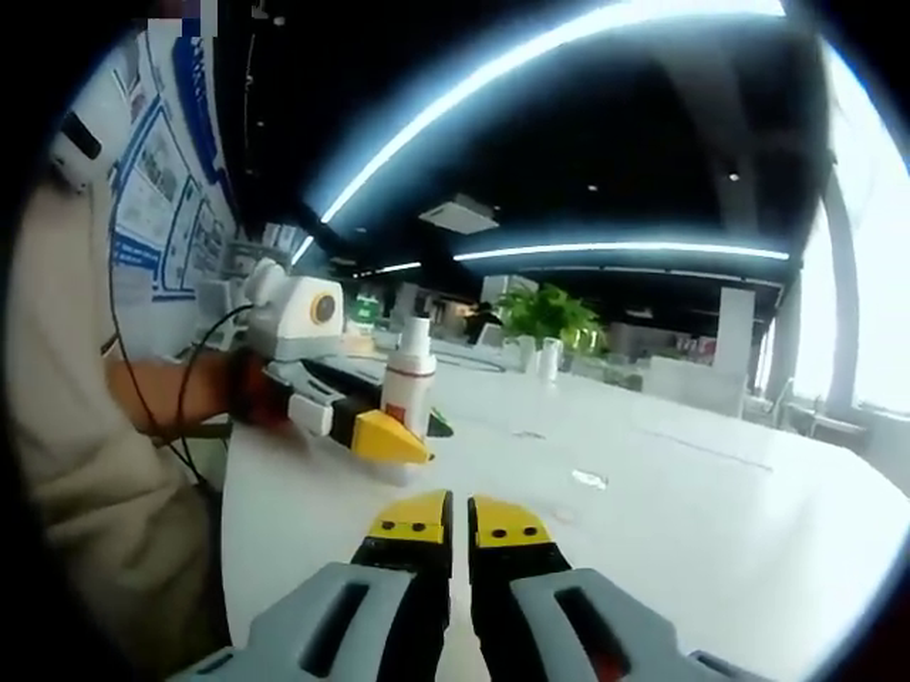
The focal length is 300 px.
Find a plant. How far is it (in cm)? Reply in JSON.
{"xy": [542, 313], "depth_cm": 92.2}
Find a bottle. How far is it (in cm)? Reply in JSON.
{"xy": [408, 368], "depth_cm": 18.3}
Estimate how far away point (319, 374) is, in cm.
21.8
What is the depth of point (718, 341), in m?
3.570
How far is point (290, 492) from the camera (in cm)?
14.6
